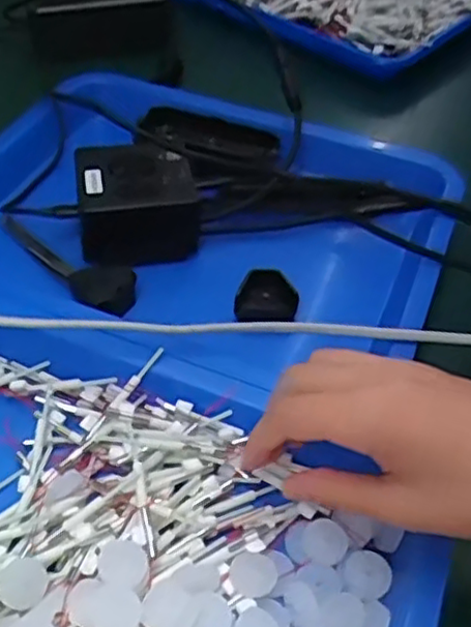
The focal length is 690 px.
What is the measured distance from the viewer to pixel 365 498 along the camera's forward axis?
286mm

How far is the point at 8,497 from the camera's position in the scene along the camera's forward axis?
1.085 ft

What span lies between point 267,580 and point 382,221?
0.280 m

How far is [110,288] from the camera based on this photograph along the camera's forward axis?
420 mm

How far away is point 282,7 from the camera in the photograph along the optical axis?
0.704m

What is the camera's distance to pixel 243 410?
358 mm

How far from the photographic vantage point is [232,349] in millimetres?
377

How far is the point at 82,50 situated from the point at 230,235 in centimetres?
26.8

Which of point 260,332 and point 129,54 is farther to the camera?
point 129,54

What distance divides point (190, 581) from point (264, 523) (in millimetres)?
57

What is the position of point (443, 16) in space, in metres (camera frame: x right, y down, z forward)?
(0.205, -0.293, 0.710)

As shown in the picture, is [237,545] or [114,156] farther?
[114,156]

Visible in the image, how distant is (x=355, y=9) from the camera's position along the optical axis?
672 mm

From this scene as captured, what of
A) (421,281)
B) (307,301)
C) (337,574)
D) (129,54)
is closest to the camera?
(337,574)

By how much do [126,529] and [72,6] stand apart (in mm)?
481

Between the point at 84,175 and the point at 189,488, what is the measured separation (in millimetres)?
223

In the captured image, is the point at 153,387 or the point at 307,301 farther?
the point at 307,301

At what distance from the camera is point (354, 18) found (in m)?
0.665

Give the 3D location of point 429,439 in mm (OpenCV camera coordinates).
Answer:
(73, 47, 263)

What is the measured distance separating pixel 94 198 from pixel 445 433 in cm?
26.7

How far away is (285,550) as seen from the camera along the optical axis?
0.326m

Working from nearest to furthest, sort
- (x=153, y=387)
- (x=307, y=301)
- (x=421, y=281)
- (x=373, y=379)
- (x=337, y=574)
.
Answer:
(x=373, y=379), (x=337, y=574), (x=153, y=387), (x=421, y=281), (x=307, y=301)

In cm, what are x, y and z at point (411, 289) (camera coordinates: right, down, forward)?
(11.5, -1.6, 46.1)
